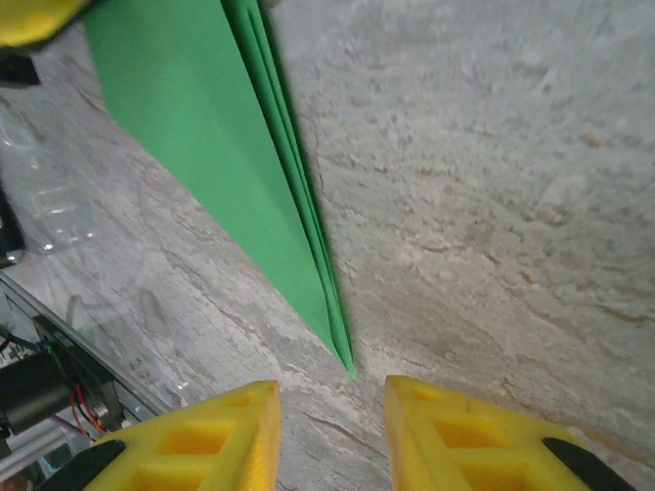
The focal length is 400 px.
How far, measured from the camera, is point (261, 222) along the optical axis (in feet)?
0.41

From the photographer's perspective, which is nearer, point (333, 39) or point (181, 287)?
point (333, 39)

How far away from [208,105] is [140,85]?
0.04m

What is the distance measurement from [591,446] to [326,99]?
0.09m

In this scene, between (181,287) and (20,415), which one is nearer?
(181,287)

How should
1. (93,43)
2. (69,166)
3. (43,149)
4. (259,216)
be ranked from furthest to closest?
(43,149) → (69,166) → (93,43) → (259,216)

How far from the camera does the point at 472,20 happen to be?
67mm

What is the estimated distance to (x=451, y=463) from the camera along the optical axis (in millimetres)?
57

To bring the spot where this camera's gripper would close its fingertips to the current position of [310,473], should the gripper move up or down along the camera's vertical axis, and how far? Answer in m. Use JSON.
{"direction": "down", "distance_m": 0.054}

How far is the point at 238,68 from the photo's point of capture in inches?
4.18

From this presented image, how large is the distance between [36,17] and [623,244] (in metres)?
0.17

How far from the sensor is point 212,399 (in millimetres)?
79

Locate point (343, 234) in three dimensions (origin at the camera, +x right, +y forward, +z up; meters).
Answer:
(0.004, 0.103, 0.003)

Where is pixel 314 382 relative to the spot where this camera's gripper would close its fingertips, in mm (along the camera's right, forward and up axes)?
(-6, 41, -11)

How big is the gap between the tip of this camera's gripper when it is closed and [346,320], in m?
0.03

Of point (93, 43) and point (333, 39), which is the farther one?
point (93, 43)

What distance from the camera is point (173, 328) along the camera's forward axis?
202 millimetres

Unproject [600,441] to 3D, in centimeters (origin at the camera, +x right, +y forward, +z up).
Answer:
(5.3, 7.7, -3.8)

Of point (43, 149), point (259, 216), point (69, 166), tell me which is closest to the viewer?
point (259, 216)

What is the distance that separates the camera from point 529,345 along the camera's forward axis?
0.262 feet

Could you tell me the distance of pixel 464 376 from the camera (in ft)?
0.30

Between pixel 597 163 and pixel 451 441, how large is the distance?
0.175 ft

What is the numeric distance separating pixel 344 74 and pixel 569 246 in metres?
0.06

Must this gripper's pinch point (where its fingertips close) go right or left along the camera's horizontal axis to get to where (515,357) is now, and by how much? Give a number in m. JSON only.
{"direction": "right", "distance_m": 0.038}

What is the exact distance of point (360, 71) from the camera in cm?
8.4

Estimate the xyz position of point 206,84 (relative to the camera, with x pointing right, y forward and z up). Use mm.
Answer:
(-37, 119, 48)

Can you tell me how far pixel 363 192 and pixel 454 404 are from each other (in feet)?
0.16
